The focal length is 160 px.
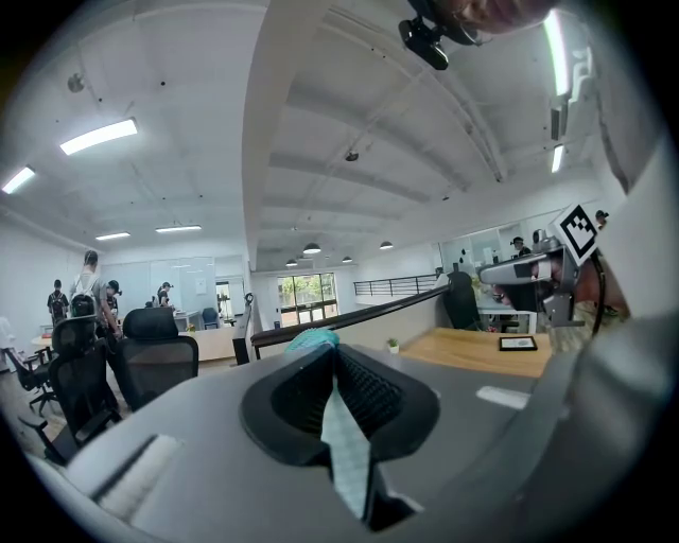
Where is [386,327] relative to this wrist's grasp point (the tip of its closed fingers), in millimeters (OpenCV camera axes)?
(300, 293, 788)

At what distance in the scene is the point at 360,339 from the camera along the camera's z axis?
0.797m

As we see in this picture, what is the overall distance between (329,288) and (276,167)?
5.823 meters

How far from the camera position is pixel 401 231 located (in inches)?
253.88

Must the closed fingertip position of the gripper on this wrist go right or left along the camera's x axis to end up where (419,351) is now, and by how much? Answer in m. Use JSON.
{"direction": "right", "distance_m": 0.484}

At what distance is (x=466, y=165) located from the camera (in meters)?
3.084

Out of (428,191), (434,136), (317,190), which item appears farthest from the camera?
(428,191)

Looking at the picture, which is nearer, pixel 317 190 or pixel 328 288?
pixel 317 190

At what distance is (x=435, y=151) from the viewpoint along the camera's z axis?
272.1 centimetres

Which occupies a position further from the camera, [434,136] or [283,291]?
[283,291]

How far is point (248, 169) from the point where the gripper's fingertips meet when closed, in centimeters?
145.6

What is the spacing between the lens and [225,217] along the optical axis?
4.409m

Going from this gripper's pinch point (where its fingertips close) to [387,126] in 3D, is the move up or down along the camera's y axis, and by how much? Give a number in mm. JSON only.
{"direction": "up", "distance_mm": 2541}

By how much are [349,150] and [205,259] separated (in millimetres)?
4861

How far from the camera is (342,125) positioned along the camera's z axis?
7.108ft

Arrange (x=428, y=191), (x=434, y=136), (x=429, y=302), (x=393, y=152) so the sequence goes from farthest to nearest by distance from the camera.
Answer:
1. (x=428, y=191)
2. (x=393, y=152)
3. (x=434, y=136)
4. (x=429, y=302)

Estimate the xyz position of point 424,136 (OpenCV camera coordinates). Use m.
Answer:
(1.740, -2.584, 2.320)

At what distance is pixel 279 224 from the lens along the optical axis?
17.991ft

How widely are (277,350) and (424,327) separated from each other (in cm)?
103.9

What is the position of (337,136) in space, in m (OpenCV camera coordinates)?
(0.052, -2.431, 2.421)

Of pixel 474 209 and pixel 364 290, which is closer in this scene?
pixel 474 209

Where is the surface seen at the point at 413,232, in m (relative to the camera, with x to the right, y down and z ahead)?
(3.215, -1.507, 6.113)

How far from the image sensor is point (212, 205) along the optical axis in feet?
12.100

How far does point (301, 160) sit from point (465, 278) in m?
3.496

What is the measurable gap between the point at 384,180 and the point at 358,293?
519.0 cm

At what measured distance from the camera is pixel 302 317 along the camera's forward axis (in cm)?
736.4

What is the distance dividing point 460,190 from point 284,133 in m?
5.723
